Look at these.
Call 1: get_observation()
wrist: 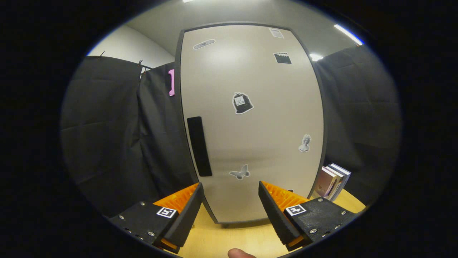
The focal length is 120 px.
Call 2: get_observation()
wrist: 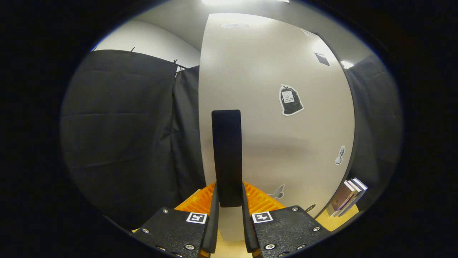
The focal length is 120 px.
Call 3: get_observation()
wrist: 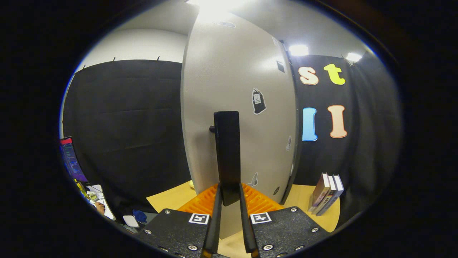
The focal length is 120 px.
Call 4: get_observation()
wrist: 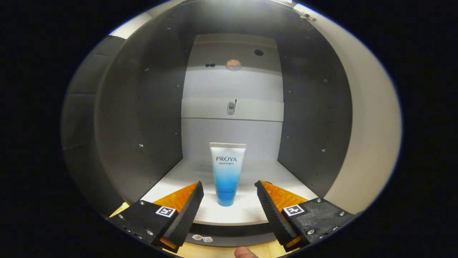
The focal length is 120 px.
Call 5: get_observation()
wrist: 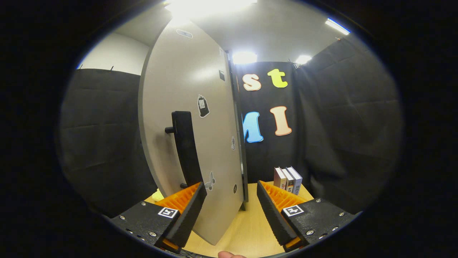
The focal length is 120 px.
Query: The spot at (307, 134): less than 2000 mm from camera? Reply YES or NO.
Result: YES
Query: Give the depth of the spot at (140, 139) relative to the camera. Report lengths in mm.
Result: 918 mm
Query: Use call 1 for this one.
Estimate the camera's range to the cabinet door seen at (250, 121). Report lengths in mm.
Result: 238 mm
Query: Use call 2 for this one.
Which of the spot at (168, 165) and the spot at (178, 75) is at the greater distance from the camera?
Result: The spot at (178, 75)
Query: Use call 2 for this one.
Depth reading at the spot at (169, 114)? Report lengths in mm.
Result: 923 mm
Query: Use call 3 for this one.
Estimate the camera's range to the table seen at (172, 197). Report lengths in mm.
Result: 617 mm
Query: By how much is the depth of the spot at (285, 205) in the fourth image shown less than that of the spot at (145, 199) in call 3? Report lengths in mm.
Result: 734 mm
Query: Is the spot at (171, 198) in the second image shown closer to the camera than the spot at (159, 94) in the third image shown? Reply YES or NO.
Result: YES
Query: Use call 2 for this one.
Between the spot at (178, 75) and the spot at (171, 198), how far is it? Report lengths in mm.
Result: 1376 mm
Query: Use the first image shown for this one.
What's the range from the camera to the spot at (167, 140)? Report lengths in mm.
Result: 821 mm
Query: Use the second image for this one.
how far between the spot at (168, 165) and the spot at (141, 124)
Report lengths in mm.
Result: 446 mm
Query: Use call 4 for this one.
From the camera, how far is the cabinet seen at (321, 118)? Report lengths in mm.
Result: 184 mm
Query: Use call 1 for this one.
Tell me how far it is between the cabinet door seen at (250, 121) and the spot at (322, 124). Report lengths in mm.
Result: 197 mm
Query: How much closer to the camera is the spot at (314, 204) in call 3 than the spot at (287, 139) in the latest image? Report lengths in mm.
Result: 625 mm
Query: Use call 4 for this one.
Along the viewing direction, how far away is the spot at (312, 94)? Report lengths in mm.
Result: 206 mm
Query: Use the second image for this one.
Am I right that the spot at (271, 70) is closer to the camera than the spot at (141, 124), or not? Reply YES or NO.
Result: YES
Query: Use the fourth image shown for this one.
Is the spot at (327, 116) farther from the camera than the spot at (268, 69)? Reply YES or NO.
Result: NO
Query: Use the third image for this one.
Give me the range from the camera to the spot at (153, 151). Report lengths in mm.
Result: 936 mm
